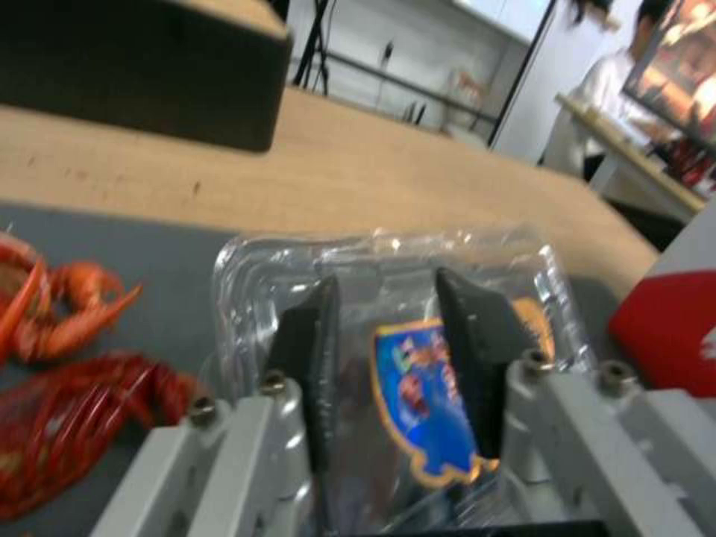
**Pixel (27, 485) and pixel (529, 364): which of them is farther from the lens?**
Pixel (27, 485), by depth.

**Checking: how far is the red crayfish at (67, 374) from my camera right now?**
12.6 cm from the camera.

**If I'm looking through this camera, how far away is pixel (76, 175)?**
That's 22.6 cm.

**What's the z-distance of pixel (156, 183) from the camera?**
25.0 cm.

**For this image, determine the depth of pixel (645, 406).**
Approximately 7.0 cm.

